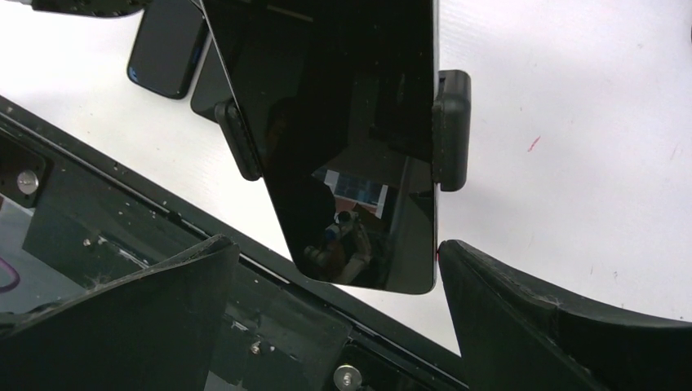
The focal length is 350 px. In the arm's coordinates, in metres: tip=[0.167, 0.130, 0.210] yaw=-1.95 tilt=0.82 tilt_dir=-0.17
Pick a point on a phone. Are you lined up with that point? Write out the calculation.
Phone: at (171, 34)
Spot straight below the gripper: (337, 237)
Error right in the image ≈ -0.229 m
Error up in the image ≈ 0.169 m
Image right, in the arm's axes = (cos(yaw), sin(yaw)) = (cos(-1.95), sin(-1.95)) = (-0.370, -0.929)
Image up, in the arm's axes = (-sin(yaw), cos(yaw)) = (0.929, -0.370)
Move = error right × image right + error up × image up = -0.229 × (-0.370, -0.929) + 0.169 × (0.929, -0.370) = (0.242, 0.150) m
Target = tip + move = (0.167, 0.130) + (0.242, 0.150) = (0.409, 0.280) m
Distance to move = √(0.242² + 0.150²) = 0.285 m
Lined up (within 0.02 m)? 0.285 ≥ 0.02, so no
